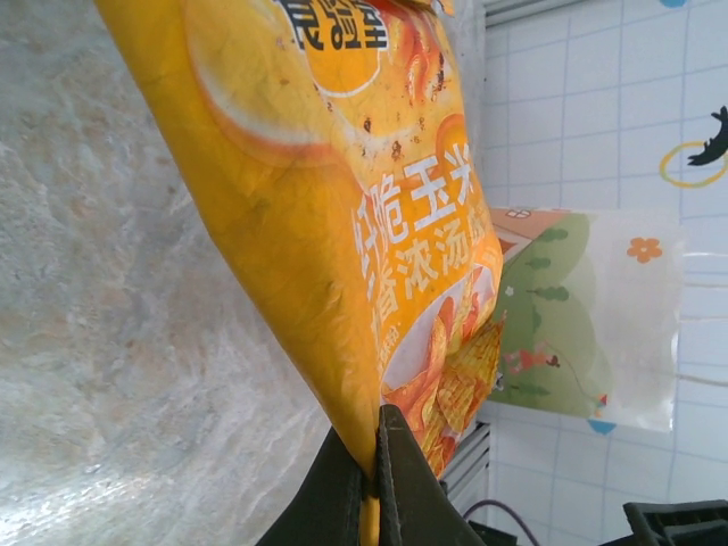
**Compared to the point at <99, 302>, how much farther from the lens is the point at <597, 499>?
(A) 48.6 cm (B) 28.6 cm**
A

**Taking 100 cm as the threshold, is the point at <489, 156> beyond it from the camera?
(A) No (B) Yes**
A

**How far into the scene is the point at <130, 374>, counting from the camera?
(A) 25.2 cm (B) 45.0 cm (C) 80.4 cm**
A

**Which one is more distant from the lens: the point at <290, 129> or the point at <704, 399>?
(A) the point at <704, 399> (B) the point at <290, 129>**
A

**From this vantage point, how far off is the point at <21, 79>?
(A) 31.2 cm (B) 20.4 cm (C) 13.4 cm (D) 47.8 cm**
B

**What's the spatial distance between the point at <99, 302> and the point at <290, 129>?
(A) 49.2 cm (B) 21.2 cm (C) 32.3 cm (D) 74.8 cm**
B

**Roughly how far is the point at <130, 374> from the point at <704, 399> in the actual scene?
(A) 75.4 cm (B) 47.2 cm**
A

